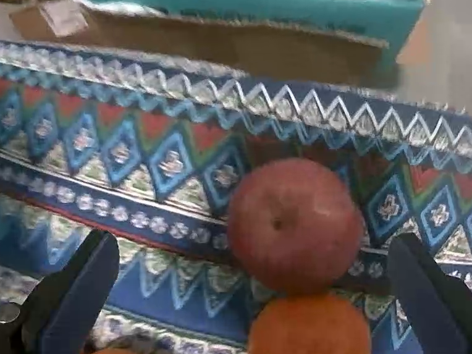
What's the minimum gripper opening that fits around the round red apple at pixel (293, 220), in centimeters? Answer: Roughly 6.8 centimeters
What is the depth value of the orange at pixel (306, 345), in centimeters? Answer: Roughly 16.6 centimeters
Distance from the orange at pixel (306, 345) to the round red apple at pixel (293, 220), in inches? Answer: Roughly 2.5 inches
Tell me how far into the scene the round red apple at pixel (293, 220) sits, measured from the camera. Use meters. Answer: Roughly 0.181 meters
